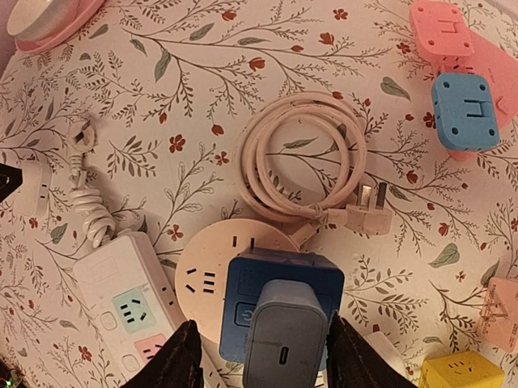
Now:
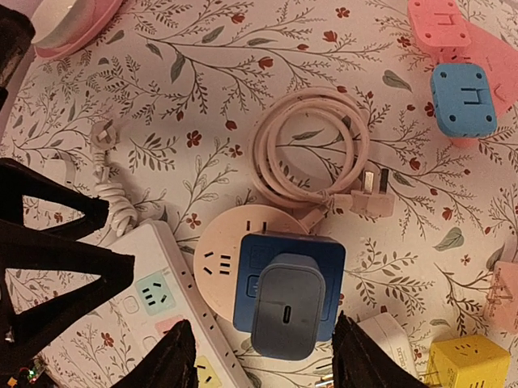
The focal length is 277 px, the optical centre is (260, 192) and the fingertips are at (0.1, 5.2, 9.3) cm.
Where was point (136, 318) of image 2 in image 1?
[114, 335]
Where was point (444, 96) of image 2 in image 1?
[447, 107]
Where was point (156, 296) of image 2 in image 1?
[135, 313]
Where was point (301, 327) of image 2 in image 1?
[299, 369]
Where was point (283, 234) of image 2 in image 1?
[274, 254]
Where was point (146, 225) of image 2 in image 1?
[125, 237]
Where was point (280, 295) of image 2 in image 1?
[276, 335]
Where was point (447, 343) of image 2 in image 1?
[439, 361]
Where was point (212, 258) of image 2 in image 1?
[195, 275]
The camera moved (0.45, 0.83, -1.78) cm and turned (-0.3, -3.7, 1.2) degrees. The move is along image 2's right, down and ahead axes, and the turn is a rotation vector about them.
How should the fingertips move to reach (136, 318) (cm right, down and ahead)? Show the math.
In image 1: (114, 335)
Lens distortion: too large to triangulate
Depth ≈ 22.0 cm
Right of the camera ≈ -11.5 cm
Down from the camera ≈ 11.7 cm
From the fingertips = (right, down, depth) − fingertips = (-11.5, 11.7, 22.0) − (0.1, 5.2, 9.3) = (-11.6, 6.5, 12.7) cm
Would closing now pinch that exact spot? no
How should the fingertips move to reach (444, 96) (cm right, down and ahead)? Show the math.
In image 1: (447, 107)
Lens distortion: significant, but it mostly cancels in the depth
With the camera's turn undone = (447, 107) rotated by (0.3, 3.7, -1.2) degrees = (473, 97)
Parallax in x = 473 − 444 = 29 px
Pixels from centre = 473 − 260 = 213 px
Depth = (focal length × move right − pixels from centre × move ahead) / parallax = (277 × 0.45 − 213 × (-1.78)) / 29 = (124.65 − (-379.14)) / 29 = 503.79 / 29 = 17.4 cm
Right of the camera ≈ 14.4 cm
Down from the camera ≈ -7.5 cm
From the fingertips = (right, down, depth) − fingertips = (14.4, -7.5, 17.4) − (0.1, 5.2, 9.3) = (14.3, -12.7, 8.1) cm
Would closing now pinch that exact spot? no
